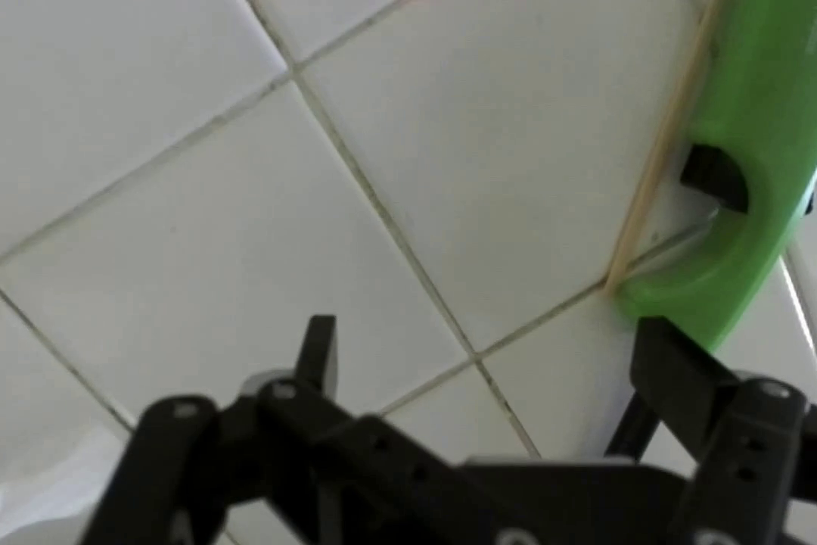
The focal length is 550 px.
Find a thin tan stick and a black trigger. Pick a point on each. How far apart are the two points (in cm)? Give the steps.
Thin tan stick: at (659, 156), depth ~ 17.9 cm
Black trigger: at (715, 179), depth ~ 17.1 cm
Offset in the image plane ~ 1.6 cm
Depth offset = 17.9 - 17.1 = 0.8 cm
Distance = sqrt(offset in the image plane**2 + depth offset**2) = sqrt(1.6**2 + 0.8**2) = 1.8 cm
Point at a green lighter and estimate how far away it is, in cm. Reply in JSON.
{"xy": [767, 98], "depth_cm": 15.6}
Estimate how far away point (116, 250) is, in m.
0.169
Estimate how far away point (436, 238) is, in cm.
17.9
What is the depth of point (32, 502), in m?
0.195
